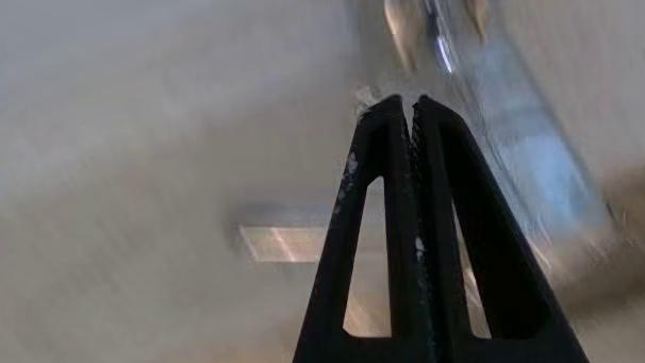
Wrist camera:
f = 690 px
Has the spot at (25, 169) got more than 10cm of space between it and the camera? yes
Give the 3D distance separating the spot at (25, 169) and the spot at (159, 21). approx. 8.6cm
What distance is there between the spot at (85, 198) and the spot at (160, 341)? approx. 7.0cm
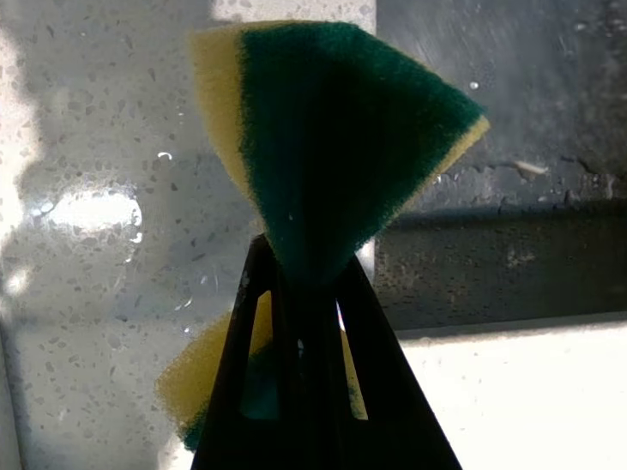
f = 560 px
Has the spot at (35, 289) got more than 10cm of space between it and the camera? yes
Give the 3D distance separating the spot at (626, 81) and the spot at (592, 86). approx. 3.0cm
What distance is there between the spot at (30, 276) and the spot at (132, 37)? approx. 9.8cm
